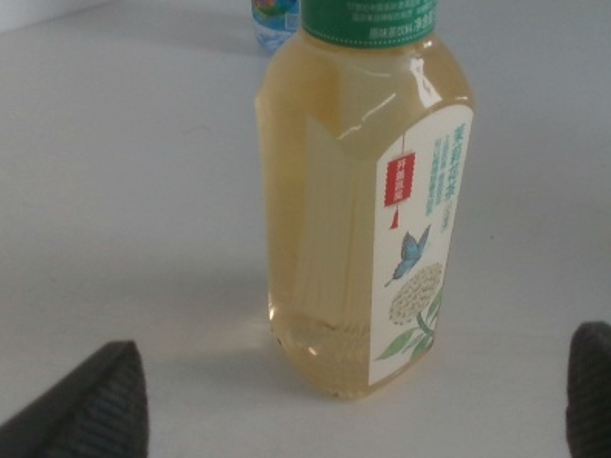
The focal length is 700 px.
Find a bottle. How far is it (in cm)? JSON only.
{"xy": [363, 99], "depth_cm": 19.9}
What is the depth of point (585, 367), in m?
0.109
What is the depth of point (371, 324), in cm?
25.1
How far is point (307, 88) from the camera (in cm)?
20.6
